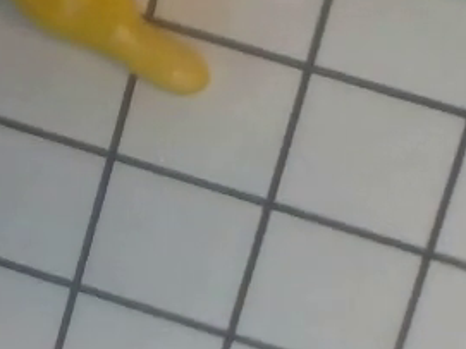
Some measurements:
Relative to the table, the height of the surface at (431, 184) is 0.0in.
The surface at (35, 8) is 1.1in above the table.
